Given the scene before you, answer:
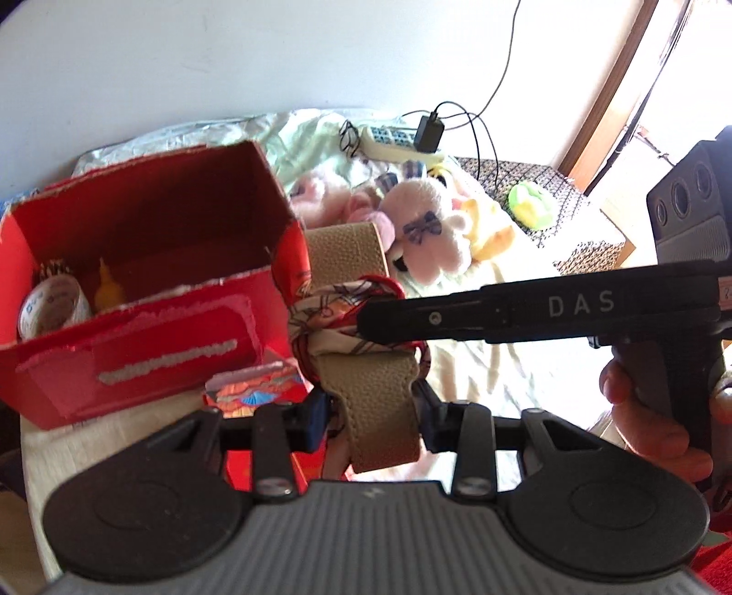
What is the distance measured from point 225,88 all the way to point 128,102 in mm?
210

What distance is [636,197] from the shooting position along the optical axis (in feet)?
6.458

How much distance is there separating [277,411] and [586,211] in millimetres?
1368

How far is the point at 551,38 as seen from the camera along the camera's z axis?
0.740 metres

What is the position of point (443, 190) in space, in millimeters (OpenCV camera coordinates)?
(71, -125, 352)

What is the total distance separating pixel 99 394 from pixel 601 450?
314mm

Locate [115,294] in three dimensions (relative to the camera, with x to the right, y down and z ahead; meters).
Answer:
(-0.261, -0.011, 0.267)

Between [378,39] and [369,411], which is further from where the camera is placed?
[378,39]

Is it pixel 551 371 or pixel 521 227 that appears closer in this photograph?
pixel 551 371

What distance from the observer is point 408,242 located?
0.366 m

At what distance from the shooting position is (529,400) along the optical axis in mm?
353

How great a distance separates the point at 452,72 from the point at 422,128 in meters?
0.369

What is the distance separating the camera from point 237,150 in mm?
312

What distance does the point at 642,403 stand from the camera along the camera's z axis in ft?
0.380

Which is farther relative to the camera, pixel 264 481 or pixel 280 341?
pixel 280 341

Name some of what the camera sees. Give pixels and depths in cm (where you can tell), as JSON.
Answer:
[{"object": "scarf", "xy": [329, 316], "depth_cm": 13.6}, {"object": "flat red packet", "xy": [256, 388], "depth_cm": 24.6}, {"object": "tan strap", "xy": [366, 361], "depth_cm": 13.2}, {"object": "red box", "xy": [151, 320], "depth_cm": 18.2}, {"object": "tape roll", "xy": [52, 305]}]

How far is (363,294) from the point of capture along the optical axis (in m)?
0.140

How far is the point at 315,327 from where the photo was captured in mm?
136
